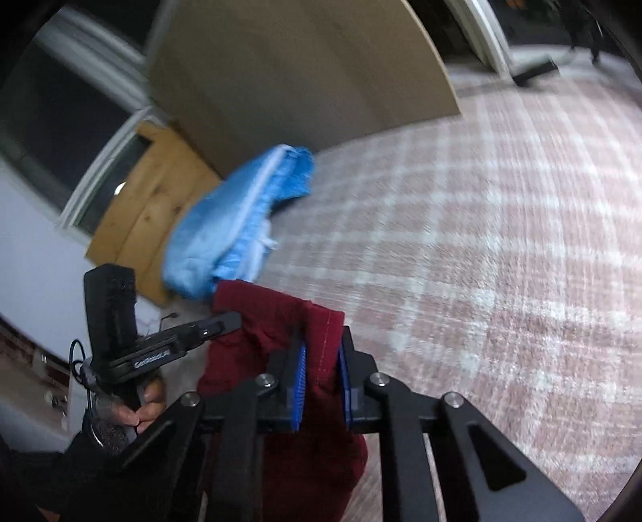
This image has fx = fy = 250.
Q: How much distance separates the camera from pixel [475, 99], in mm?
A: about 212 millimeters
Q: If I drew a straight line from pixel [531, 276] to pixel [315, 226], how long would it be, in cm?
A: about 22.1 centimeters
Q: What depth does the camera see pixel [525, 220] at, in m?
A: about 0.126 meters
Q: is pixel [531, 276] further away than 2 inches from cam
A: yes
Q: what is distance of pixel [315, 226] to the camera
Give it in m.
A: about 0.276 meters
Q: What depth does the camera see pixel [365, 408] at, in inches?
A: about 2.6 inches
